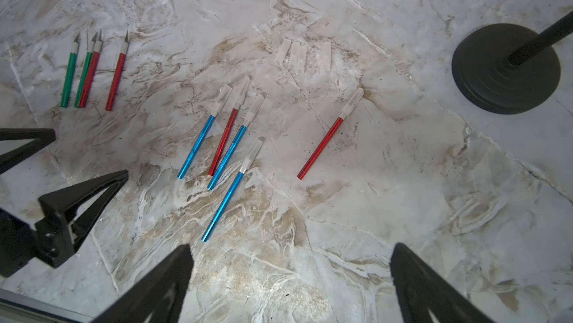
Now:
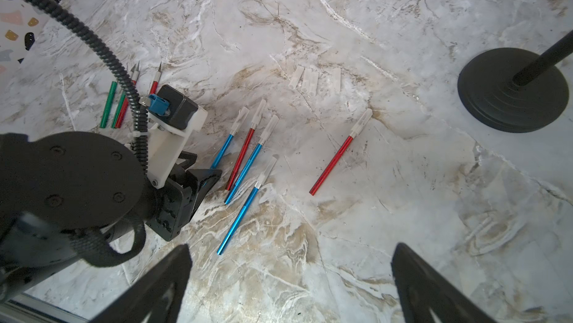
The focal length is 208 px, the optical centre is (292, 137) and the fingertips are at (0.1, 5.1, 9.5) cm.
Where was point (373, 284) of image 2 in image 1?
[359, 264]
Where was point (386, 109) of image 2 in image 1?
[377, 89]
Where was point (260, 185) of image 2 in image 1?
[245, 169]
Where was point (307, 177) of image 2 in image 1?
[295, 160]
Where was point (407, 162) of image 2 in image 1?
[397, 144]
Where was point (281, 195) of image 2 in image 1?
[268, 179]
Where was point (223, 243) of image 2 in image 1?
[208, 230]
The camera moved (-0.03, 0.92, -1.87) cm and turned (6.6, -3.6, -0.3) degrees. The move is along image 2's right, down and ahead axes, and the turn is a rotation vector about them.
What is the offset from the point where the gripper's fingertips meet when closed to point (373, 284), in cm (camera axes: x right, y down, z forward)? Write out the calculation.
In image 1: (359, 264)
Lens distortion: small
With the camera's turn undone = (359, 264) rotated by (-6.6, 3.6, 0.3) degrees = (379, 304)
Parallax in y = 304 - 284 = 20 px
Pixels from centre = 304 - 137 = 167 px
Depth = (focal length * move down - pixels from centre * move ahead) / parallax = (208 * 0.92 - 167 * (-1.87)) / 20 = (191.36 - (-312.29)) / 20 = 503.65 / 20 = 25.2 cm
Right of the camera ≈ 9.8 cm
Down from the camera ≈ 16.6 cm
Offset = (right, down, depth) - fingertips = (9.8, 16.6, 25.2) - (0.1, 5.1, 9.5) = (9.7, 11.5, 15.7) cm
Would the fingertips close on that exact spot? no
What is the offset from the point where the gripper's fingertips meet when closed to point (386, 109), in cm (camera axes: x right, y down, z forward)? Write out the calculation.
In image 1: (377, 89)
Lens distortion: small
With the camera's turn undone = (377, 89) rotated by (-6.6, 3.6, 0.3) degrees = (391, 113)
Parallax in x = 391 - 386 = 5 px, too small to triangulate
Depth by eye ≈ 30.6 cm
Right of the camera ≈ 13.9 cm
Down from the camera ≈ -3.8 cm
Offset = (right, down, depth) - fingertips = (13.9, -3.8, 30.6) - (0.1, 5.1, 9.5) = (13.8, -8.9, 21.1) cm
Would the fingertips close on that exact spot? no
